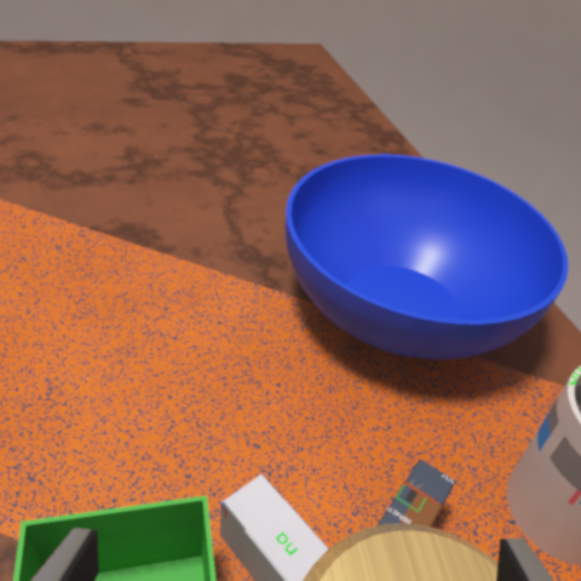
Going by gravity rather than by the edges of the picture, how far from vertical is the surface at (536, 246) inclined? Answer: 11°
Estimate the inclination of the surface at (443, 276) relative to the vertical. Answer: 57°
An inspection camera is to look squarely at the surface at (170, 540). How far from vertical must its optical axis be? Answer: 90°
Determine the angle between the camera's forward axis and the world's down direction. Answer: 49°
